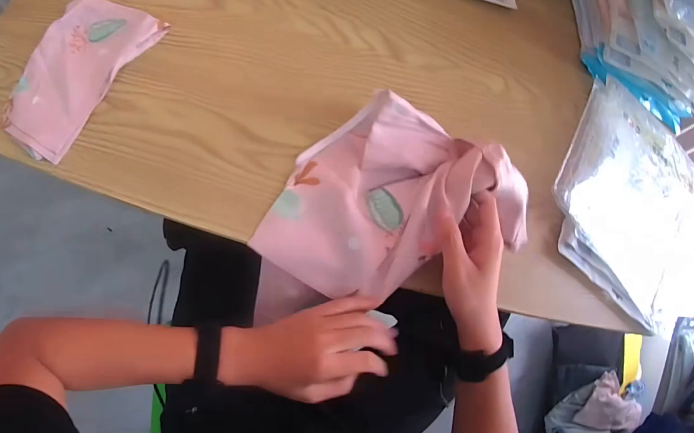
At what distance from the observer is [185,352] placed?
305 millimetres

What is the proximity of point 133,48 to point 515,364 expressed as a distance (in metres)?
1.377

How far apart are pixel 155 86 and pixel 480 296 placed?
1.386 ft

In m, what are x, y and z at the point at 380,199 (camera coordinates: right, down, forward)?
(0.034, -0.017, 0.392)

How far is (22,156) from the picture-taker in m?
0.347

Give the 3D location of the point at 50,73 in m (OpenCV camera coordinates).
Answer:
(-0.381, -0.184, 0.363)

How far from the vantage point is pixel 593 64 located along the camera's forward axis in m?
0.471

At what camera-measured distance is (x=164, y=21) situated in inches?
16.14

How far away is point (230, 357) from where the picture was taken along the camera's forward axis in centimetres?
32.4

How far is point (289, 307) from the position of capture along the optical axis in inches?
16.77

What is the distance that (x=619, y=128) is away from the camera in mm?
450

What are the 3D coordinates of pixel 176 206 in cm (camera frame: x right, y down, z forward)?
(-17.8, -0.8, 37.4)

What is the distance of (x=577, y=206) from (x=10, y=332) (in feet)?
2.035

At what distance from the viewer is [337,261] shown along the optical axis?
0.384 m

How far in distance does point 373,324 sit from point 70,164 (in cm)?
38.0

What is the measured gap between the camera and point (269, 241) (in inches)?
15.13

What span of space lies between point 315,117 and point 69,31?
365 millimetres
